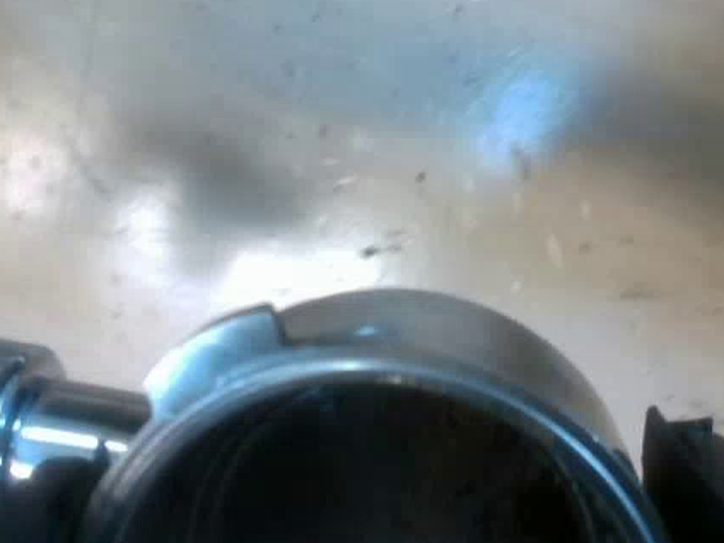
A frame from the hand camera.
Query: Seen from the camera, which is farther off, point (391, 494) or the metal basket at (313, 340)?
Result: point (391, 494)
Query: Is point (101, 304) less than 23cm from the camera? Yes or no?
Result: no
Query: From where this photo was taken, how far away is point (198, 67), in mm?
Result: approximately 304mm
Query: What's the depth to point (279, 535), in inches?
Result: approximately 5.1in
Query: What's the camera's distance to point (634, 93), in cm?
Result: approximately 27.6cm
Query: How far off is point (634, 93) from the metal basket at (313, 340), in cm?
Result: approximately 20.0cm
